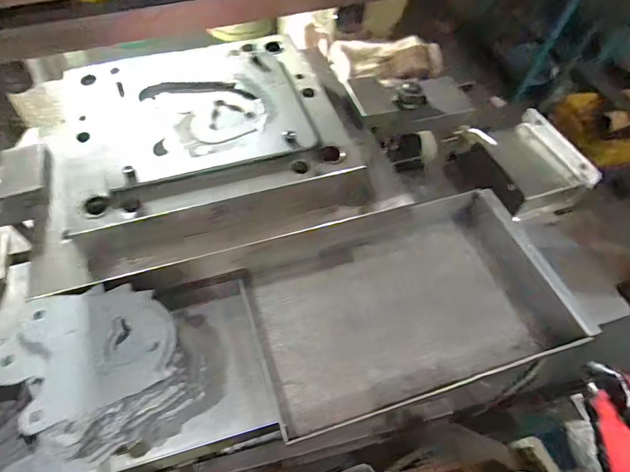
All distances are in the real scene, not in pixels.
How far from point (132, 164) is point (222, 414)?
31.6 cm

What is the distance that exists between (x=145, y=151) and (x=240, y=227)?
139mm

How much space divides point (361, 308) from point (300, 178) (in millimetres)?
227

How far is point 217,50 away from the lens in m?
0.57

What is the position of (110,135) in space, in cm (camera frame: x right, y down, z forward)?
(-24.0, -11.8, 46.2)

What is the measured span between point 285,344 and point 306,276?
0.10 metres

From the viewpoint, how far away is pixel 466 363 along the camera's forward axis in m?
0.56

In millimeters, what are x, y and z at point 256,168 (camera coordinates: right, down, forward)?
(-67, -77, 464)

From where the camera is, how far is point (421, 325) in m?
0.59

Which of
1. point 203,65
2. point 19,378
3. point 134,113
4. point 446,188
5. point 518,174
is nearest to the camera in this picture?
point 19,378

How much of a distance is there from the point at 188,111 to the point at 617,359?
1.26m

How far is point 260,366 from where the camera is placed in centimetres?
52.7

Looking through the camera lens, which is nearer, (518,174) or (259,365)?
(259,365)

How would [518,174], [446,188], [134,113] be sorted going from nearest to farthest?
[134,113] → [446,188] → [518,174]

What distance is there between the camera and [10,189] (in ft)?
1.50

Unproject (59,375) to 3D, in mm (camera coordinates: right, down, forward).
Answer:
(-237, 130, 363)

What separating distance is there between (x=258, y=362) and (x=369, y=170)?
288mm

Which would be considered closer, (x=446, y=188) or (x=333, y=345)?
(x=333, y=345)

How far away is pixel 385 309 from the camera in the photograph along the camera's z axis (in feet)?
1.96

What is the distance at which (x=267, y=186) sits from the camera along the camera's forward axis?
456 mm

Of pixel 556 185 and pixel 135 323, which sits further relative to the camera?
pixel 556 185

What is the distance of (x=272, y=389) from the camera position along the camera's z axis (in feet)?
1.68

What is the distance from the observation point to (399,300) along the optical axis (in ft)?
2.00
